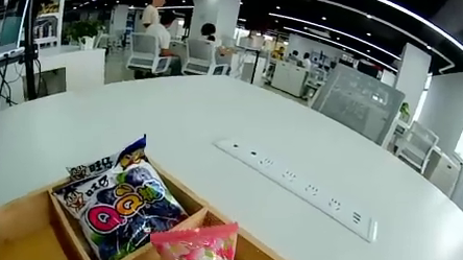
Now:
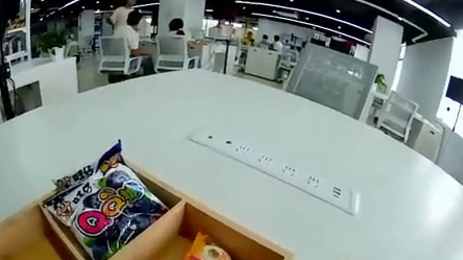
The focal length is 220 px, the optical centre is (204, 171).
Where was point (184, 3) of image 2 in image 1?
[217, 10]
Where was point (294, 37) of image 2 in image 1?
[323, 55]
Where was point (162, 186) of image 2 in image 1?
[184, 190]
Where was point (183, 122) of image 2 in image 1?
[208, 127]
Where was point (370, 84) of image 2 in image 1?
[396, 111]
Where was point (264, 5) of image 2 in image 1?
[296, 21]
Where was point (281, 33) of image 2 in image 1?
[310, 51]
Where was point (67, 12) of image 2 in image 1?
[101, 4]
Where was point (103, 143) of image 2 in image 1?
[127, 137]
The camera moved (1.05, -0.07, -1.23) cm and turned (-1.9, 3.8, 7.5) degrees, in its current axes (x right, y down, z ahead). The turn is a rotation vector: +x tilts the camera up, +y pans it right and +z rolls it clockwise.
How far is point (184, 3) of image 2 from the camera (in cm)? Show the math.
Same point in image 1: (217, 10)
Lens distortion: too large to triangulate
Estimated depth ≈ 392.2 cm
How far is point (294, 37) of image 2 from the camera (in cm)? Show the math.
Same point in image 1: (323, 55)
Lens distortion: too large to triangulate
Estimated depth ≈ 447.8 cm
